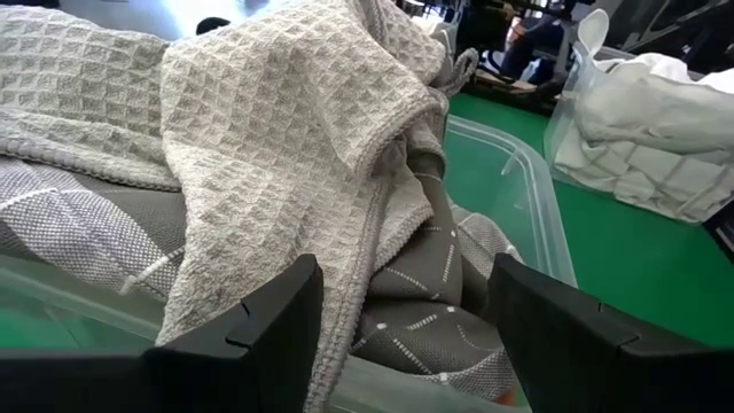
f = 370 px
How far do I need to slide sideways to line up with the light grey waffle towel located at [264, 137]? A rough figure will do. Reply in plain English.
The off-center distance of the light grey waffle towel located at [264, 137] from the gripper centerline is 5 centimeters to the left.
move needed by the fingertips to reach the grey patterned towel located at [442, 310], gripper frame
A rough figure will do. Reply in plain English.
The hand-frame displacement from the fingertips to the grey patterned towel located at [442, 310] is 2 centimeters to the right, 3 centimeters down and 2 centimeters forward.
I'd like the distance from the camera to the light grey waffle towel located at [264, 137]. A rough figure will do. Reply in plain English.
By my estimate, the light grey waffle towel located at [264, 137] is 15 centimeters from the camera.
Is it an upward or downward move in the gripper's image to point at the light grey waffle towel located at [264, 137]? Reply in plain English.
For pointing at the light grey waffle towel located at [264, 137], the required shift in the wrist image is up.
